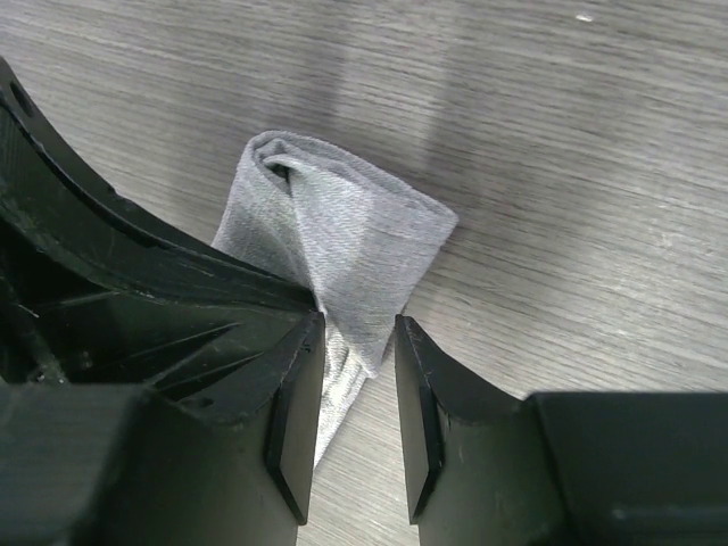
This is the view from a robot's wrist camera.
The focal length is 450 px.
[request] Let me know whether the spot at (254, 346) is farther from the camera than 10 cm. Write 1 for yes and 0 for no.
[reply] 1
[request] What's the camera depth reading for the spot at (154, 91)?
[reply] approximately 18.6 cm
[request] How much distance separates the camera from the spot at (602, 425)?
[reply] approximately 3.3 cm
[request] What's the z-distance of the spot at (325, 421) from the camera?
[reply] approximately 20.1 cm
